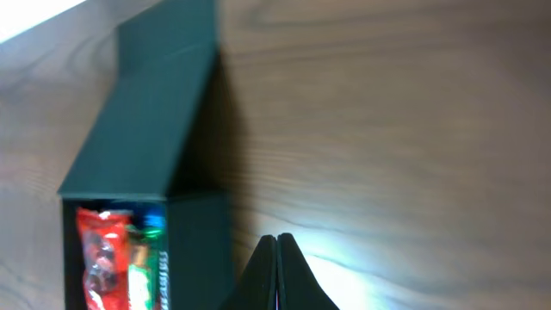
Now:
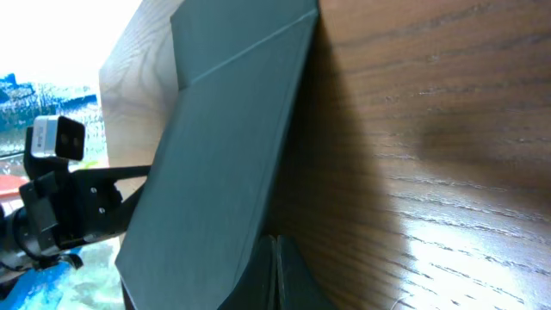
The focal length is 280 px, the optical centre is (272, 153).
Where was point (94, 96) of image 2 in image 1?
out of view
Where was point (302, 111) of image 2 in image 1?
[213, 88]
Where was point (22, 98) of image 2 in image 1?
out of view
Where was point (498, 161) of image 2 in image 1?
[282, 102]
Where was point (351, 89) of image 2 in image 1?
[237, 77]
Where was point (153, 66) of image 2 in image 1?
[90, 55]
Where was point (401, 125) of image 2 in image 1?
[255, 92]
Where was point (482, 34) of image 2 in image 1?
[278, 60]
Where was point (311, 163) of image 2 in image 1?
[216, 113]
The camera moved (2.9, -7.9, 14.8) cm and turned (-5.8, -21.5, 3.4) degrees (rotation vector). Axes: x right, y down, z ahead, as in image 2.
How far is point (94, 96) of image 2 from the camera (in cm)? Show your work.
Same point in image 1: out of view, so can't triangulate
Depth: about 100.8 cm
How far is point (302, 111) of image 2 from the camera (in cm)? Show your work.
Same point in image 1: (213, 88)
Lens distortion: small
With the camera's turn undone = (213, 88) rotated by (5.8, 21.5, -3.4) degrees = (315, 58)
Parallax in y = 58 - 111 = -53 px
Pixels from centre = 58 - 153 = -95 px
Depth = (focal length * move down - pixels from centre * move ahead) / parallax = (280 * (-7.9) - (-95) * 14.8) / (-53) = (-2212 - (-1406)) / (-53) = -806 / (-53) = 15.2 cm
